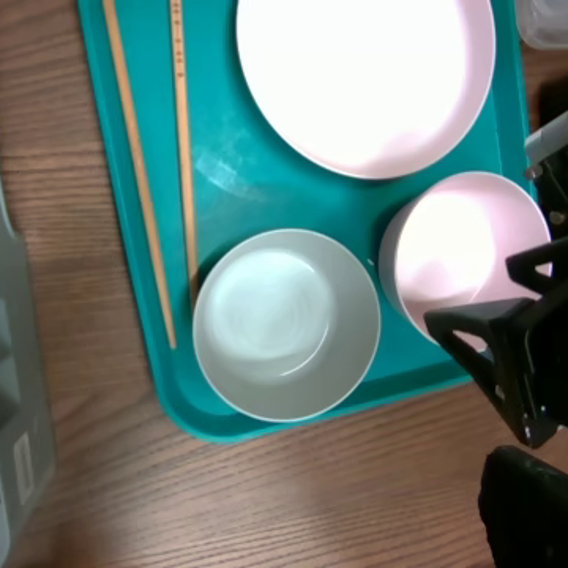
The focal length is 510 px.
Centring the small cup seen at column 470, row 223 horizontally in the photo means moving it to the left.
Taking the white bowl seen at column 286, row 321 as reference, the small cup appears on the right side in the photo.
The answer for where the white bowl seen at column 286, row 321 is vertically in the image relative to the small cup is down.
